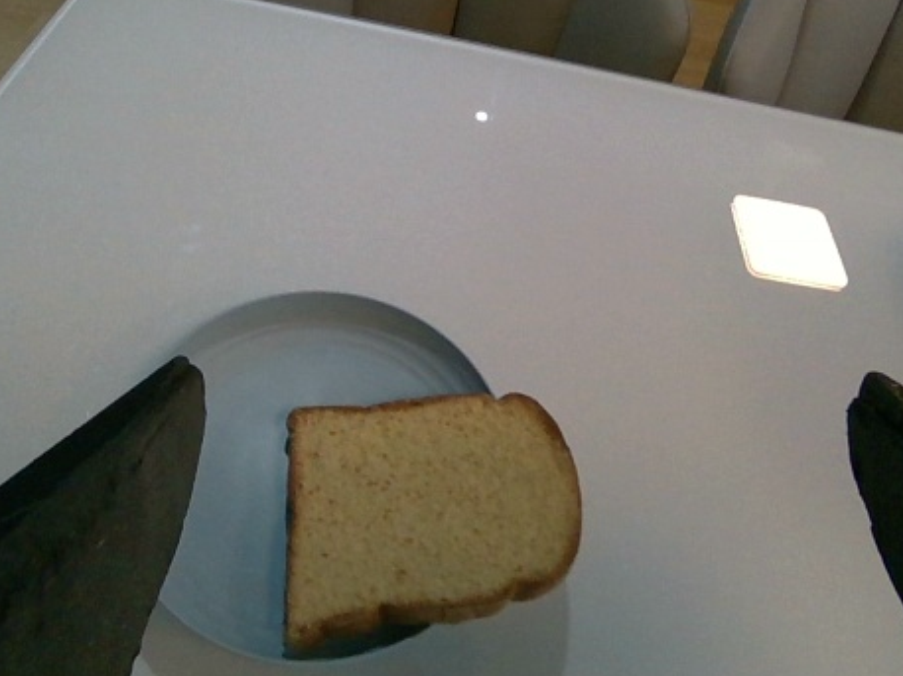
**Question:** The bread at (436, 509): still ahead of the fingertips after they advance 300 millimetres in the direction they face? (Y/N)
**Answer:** N

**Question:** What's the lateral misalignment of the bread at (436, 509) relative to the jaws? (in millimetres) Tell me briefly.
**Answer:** Looks like 15 millimetres left.

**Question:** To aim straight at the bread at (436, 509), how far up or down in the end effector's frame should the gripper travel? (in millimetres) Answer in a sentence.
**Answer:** The bread at (436, 509) is 237 millimetres down.

